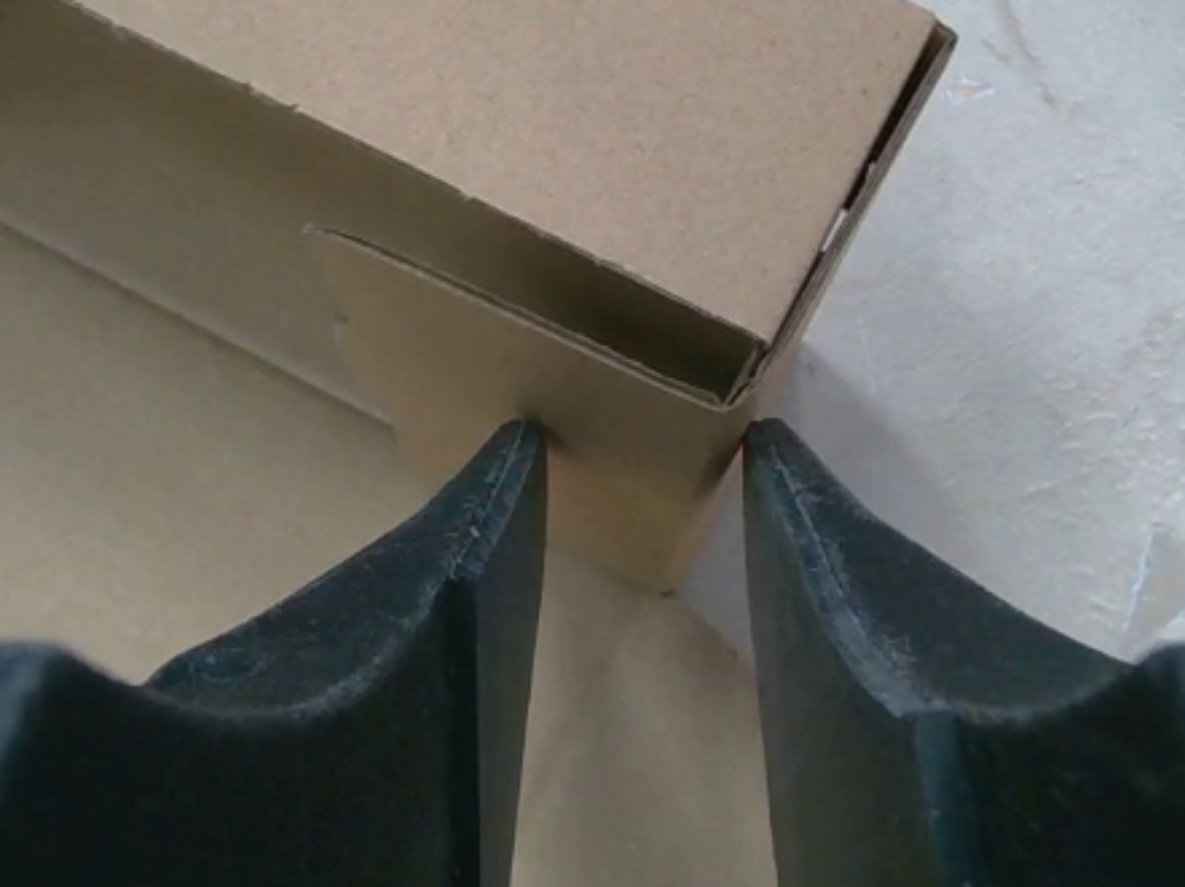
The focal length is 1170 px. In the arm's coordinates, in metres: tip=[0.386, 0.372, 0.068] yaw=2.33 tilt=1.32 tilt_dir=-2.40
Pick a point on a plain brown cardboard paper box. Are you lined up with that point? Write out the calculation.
Plain brown cardboard paper box: pixel (301, 81)
Spot straight below the gripper: (639, 440)
Offset right in the image ≈ -0.037 m
Offset up in the image ≈ 0.024 m
Image right, in the arm's axes = (cos(yaw), sin(yaw)) = (cos(2.33), sin(2.33)) = (-0.688, 0.725)
Image up, in the arm's axes = (-sin(yaw), cos(yaw)) = (-0.725, -0.688)
Move = offset right × image right + offset up × image up = -0.037 × (-0.688, 0.725) + 0.024 × (-0.725, -0.688) = (0.008, -0.043) m
Target = tip + move = (0.386, 0.372) + (0.008, -0.043) = (0.394, 0.329) m
Distance to move = √(0.008² + (-0.043)²) = 0.044 m
Lined up (within 0.02 m)? 0.044 ≥ 0.02, so no
